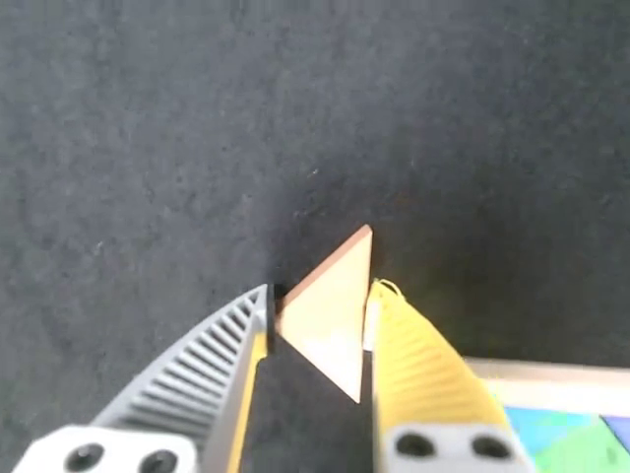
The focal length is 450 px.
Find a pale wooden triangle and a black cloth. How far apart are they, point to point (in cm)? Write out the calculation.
Pale wooden triangle: at (329, 314), depth: about 11.7 cm
Black cloth: at (148, 118), depth: about 10.0 cm
Difference across the image: about 6.2 cm
Depth difference = 11.7 - 10.0 = 1.7 cm
Total distance = sqrt(difference across the image^2 + depth difference^2) = sqrt(6.2^2 + 1.7^2) = 6.4 cm
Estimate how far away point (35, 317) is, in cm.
12.0
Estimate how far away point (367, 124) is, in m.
0.100
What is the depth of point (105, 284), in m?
0.116
